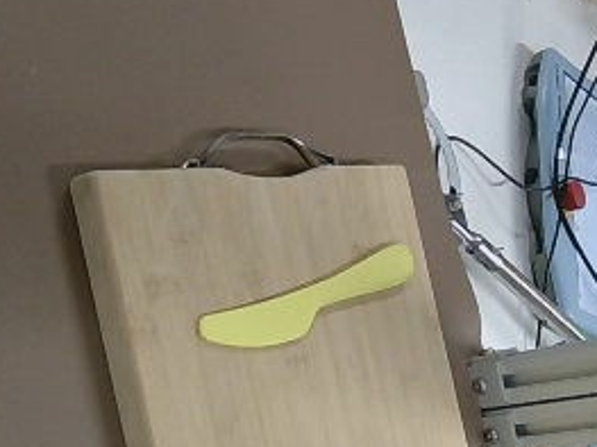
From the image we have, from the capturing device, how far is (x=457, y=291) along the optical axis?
2.162 ft

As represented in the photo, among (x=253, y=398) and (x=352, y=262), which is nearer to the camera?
(x=253, y=398)

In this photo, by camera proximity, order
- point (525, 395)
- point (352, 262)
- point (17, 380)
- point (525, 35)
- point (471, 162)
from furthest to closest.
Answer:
point (525, 35)
point (471, 162)
point (525, 395)
point (352, 262)
point (17, 380)

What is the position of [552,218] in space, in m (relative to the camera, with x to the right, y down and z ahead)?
(0.240, -0.005, 0.978)

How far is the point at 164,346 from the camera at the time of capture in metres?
0.448

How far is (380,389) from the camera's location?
0.555 meters

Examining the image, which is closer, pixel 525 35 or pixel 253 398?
pixel 253 398

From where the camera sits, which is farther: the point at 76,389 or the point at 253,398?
the point at 253,398

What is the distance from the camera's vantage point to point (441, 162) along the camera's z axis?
889mm

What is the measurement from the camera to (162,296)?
45.4cm

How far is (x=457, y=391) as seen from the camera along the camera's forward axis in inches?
24.71

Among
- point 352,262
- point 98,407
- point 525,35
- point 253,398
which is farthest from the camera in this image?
point 525,35

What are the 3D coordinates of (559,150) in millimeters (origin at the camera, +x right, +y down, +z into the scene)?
(254, -71, 1012)

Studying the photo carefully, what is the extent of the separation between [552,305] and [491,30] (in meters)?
0.284

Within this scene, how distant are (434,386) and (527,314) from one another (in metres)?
0.379

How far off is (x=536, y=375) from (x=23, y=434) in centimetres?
33.0

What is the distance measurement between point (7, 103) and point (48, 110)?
0.062 ft

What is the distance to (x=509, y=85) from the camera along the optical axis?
103.8 centimetres

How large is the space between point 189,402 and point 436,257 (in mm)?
244

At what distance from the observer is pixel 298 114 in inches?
23.06

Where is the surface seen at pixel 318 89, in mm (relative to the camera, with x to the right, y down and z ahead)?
(12, -76, 606)

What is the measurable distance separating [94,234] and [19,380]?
68 mm

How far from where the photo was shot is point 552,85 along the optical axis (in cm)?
105.3
